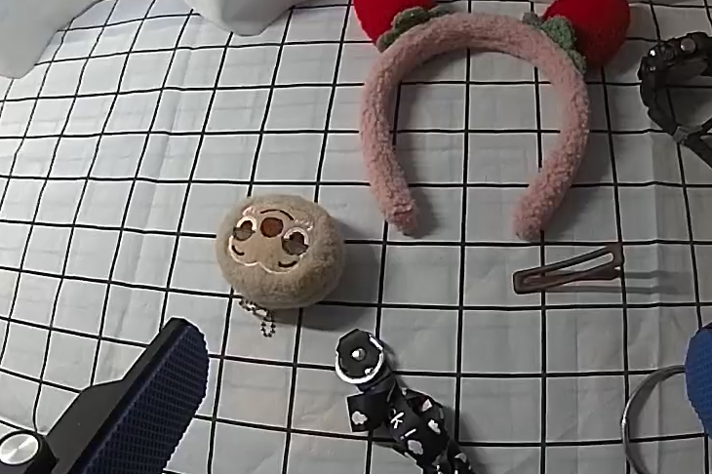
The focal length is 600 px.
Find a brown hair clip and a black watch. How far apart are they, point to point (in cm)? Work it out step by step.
Brown hair clip: pixel (571, 268), depth ≈ 33.9 cm
Black watch: pixel (692, 91), depth ≈ 39.5 cm
Difference in the image plane ≈ 15.0 cm
Depth difference = 39.5 - 33.9 = 5.6 cm
Straight-line distance = sqrt(difference in the image plane^2 + depth difference^2) = sqrt(15.0^2 + 5.6^2) = 16.0 cm
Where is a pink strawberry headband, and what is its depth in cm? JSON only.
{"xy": [475, 110], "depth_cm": 39.8}
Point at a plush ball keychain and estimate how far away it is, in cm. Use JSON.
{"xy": [280, 252], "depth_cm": 31.6}
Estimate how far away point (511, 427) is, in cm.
29.9
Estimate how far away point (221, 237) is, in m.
0.327
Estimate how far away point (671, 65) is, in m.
0.359
